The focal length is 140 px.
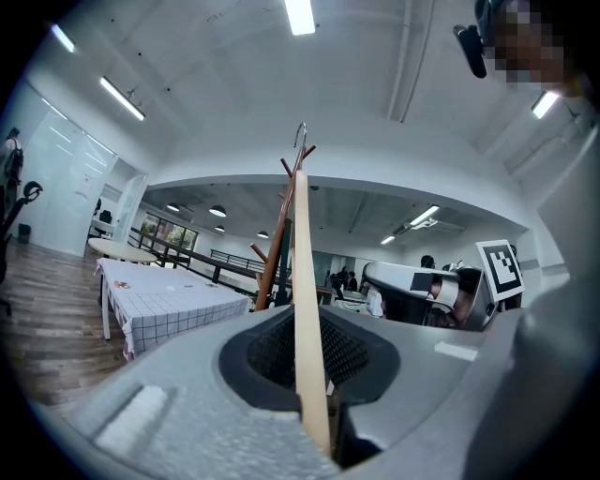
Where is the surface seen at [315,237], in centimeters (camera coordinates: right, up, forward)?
(63.4, 1.6, 629.5)

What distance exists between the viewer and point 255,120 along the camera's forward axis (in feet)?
6.332

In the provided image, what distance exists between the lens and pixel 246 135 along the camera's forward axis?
191.5 centimetres

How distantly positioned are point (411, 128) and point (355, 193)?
89.11 inches

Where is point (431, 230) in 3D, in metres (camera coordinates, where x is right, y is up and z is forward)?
(4.568, 0.275, 3.916)

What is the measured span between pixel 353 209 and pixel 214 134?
424.4 centimetres

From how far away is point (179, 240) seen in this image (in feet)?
17.668

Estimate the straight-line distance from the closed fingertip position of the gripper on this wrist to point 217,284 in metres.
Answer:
1.664

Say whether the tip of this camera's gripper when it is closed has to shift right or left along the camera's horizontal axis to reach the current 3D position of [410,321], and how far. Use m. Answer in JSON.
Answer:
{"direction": "right", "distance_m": 0.117}

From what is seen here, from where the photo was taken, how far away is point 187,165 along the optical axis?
2079mm

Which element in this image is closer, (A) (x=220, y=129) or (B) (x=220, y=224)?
(A) (x=220, y=129)

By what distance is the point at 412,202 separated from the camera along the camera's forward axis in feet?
10.785

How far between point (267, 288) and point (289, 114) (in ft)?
8.269

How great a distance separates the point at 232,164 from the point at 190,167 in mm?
1060

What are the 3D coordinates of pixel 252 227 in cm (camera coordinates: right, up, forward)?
(-224.9, 49.4, 631.9)

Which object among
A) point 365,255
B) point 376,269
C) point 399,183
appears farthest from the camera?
point 365,255

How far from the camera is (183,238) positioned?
542.3 cm

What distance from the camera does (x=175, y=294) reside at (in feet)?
2.414

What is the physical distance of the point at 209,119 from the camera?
219.8cm

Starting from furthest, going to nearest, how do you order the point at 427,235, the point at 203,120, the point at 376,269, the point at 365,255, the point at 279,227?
the point at 365,255 → the point at 427,235 → the point at 203,120 → the point at 279,227 → the point at 376,269

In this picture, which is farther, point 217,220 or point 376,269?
point 217,220

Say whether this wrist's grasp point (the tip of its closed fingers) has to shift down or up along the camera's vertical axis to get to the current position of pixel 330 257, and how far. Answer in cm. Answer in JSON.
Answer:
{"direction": "down", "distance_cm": 84.2}

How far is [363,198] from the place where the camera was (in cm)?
377.0

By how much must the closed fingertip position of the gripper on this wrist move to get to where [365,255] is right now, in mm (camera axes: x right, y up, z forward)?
(2815, -722, 5804)

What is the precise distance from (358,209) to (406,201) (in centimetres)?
146.4

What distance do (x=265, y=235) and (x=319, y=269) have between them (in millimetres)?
2872

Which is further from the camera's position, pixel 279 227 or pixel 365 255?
pixel 365 255
